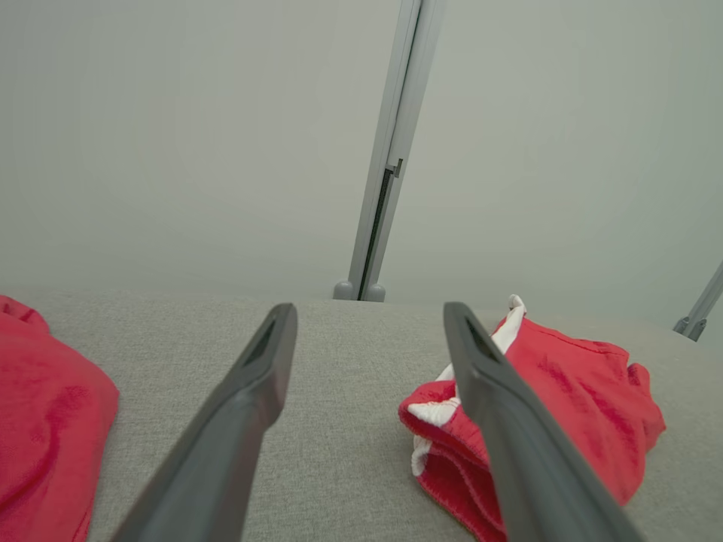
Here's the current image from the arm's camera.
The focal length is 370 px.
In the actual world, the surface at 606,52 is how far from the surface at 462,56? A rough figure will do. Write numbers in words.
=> Eleven inches.
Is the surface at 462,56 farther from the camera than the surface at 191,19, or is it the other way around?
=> The surface at 462,56.
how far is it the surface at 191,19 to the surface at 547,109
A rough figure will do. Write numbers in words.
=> Twenty-four inches.
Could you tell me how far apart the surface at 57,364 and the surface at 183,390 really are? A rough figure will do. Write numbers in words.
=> Three inches.
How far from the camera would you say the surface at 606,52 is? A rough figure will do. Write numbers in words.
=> Twenty-six inches.
